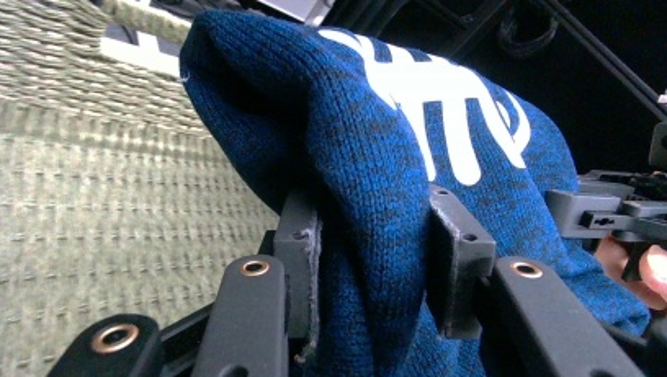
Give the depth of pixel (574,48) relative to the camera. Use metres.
1.281 m

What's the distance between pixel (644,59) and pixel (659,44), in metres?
0.050 m

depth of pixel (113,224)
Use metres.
0.262 m

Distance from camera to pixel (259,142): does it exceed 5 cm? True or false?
True

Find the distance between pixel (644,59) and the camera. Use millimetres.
1143 mm

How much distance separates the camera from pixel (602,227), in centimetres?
18.4 cm

